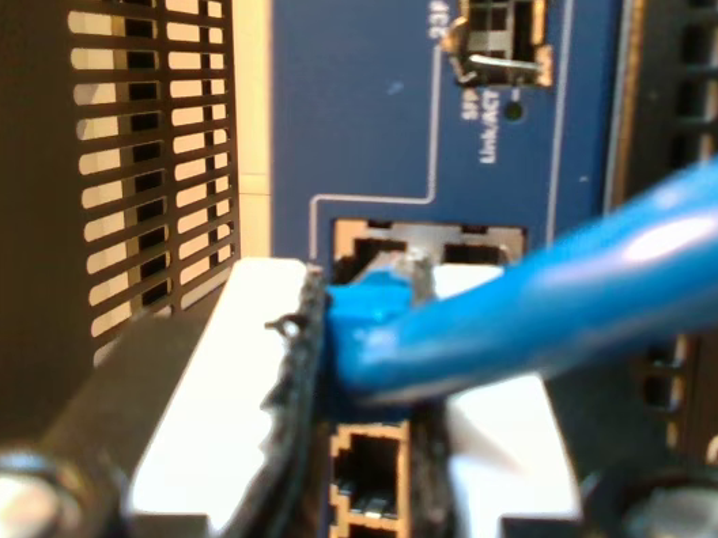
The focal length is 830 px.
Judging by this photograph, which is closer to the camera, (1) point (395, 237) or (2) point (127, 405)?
(2) point (127, 405)

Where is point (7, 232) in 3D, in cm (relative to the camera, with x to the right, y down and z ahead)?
(-12.5, -1.3, 30.3)

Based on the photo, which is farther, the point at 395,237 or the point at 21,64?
the point at 21,64

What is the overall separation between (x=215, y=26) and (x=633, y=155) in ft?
1.38

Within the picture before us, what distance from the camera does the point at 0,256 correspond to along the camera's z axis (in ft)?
0.98

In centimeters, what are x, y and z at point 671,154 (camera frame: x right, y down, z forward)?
(3.4, -1.3, 9.1)

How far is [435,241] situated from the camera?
109 mm

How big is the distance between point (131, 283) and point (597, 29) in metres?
0.33

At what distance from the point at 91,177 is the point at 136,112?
49mm

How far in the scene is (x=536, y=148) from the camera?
10.2 centimetres

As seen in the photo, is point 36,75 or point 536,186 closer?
point 536,186

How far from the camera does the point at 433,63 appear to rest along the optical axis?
0.10m

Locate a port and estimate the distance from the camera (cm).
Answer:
(429, 252), 10.9 cm

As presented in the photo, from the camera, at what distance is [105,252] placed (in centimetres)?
37.0

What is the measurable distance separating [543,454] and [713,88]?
45mm

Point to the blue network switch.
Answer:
(396, 116)

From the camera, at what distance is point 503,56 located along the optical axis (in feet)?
0.33

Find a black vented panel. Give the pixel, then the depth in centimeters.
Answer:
(151,116), 40.5 centimeters

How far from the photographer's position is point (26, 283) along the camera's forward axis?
316 millimetres

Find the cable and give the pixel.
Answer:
(599, 291)

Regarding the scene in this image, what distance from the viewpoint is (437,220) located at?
0.11 metres
